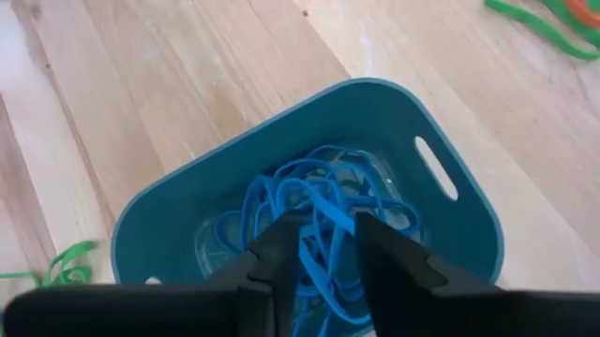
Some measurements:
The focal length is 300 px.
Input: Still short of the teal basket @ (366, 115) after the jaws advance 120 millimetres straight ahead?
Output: no
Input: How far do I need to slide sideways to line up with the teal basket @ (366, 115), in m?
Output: right 0.023 metres
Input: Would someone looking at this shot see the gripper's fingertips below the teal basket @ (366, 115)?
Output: yes
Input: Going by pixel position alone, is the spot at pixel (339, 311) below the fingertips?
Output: yes
